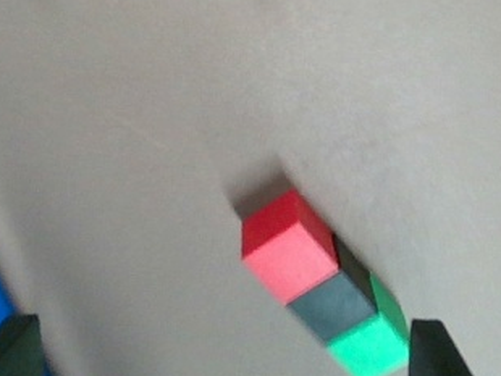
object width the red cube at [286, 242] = 4.1 cm
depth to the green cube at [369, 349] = 30.9 cm
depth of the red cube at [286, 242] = 28.7 cm
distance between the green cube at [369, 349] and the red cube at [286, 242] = 7.4 cm
